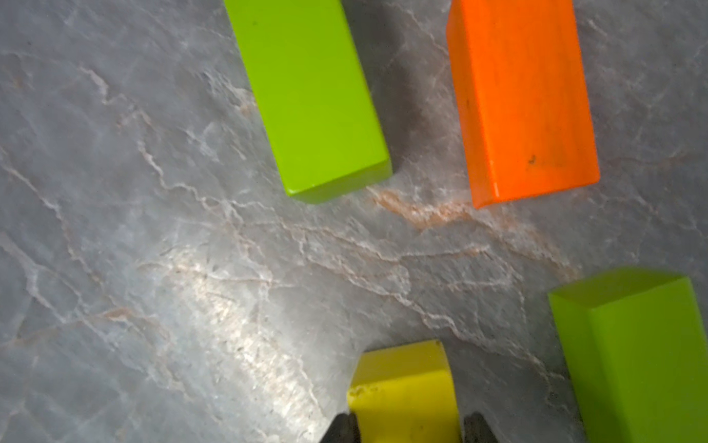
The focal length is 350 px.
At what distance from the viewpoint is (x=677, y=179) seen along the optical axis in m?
0.110

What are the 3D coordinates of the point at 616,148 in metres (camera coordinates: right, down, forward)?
(0.094, -0.024, 0.113)

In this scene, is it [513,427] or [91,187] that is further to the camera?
[91,187]

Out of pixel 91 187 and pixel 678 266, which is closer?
pixel 678 266

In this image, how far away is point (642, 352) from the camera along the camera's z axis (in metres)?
0.083

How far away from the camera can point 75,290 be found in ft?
0.444

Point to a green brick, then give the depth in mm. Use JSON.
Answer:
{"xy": [303, 75], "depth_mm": 97}

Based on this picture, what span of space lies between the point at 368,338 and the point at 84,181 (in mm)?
112

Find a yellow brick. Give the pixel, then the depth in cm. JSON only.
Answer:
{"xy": [402, 372], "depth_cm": 9.2}

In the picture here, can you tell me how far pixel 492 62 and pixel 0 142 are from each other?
0.167 meters

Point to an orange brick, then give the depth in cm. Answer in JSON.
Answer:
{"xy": [520, 80], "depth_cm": 9.0}

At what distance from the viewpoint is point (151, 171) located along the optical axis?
0.439 feet

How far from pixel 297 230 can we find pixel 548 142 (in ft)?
0.276

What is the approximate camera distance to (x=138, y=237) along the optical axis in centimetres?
13.3

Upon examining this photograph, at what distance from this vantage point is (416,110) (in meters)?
0.123

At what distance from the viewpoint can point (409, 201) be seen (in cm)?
12.1

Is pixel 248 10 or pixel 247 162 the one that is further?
pixel 247 162

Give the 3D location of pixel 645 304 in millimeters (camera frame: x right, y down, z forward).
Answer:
(80, 21, 83)

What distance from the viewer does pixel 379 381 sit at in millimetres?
89

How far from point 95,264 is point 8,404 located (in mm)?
55
